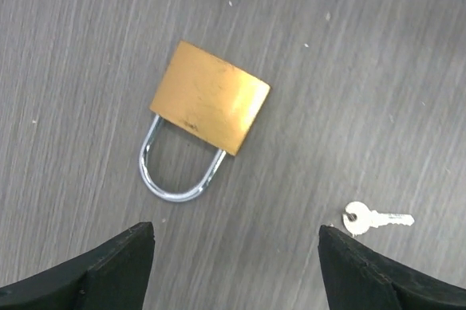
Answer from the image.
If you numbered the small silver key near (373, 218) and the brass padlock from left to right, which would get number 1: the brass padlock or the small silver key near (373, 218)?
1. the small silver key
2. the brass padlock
2. the brass padlock
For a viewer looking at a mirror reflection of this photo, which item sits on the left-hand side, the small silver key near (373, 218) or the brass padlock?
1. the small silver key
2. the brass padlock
1. the small silver key
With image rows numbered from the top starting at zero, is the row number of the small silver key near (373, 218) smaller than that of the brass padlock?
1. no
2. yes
1. no
